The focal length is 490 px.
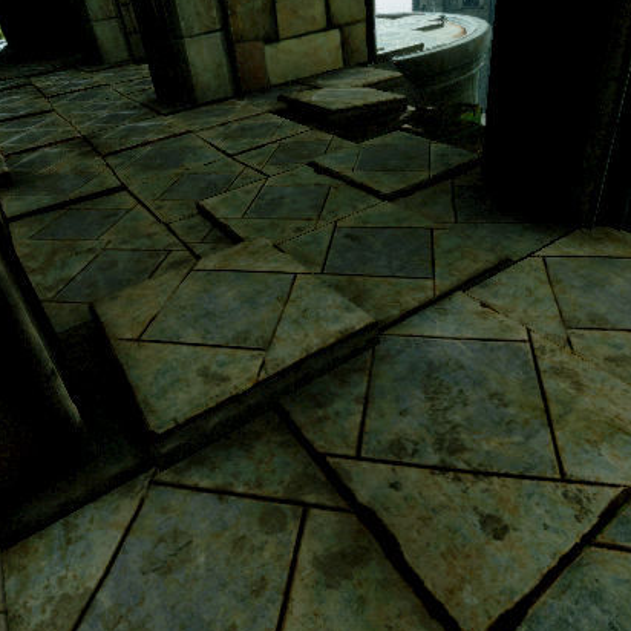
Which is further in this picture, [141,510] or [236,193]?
[236,193]

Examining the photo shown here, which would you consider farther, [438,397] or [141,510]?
[438,397]

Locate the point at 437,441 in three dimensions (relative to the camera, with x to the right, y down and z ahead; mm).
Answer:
(338, 345, 1435)

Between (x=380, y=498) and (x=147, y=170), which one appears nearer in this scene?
(x=380, y=498)

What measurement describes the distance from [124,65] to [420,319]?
26.4 feet

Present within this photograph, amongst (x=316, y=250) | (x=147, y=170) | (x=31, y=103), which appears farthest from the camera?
(x=31, y=103)

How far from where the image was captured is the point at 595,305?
185 centimetres

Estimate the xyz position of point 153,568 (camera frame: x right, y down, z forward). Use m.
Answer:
(-0.40, 0.61, 1.26)

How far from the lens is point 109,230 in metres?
2.83

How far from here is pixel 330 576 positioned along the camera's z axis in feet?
3.98

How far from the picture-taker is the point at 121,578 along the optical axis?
1250 mm

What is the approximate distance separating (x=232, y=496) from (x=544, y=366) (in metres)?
1.04

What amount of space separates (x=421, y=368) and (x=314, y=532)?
0.62 metres

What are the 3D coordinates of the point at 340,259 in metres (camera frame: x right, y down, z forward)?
(0.11, -0.26, 2.17)

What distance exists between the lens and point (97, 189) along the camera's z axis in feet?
10.9

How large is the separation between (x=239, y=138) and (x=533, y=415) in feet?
10.9

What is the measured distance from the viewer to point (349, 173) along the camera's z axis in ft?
9.48

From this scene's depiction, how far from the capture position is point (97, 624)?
3.86ft

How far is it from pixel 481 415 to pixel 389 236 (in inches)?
41.0

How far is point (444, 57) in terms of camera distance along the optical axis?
21.7 ft

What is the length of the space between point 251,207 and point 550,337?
167cm

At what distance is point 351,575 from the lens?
1.21 meters

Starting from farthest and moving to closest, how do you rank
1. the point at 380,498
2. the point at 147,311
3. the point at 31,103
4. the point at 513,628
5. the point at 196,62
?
1. the point at 31,103
2. the point at 196,62
3. the point at 147,311
4. the point at 380,498
5. the point at 513,628
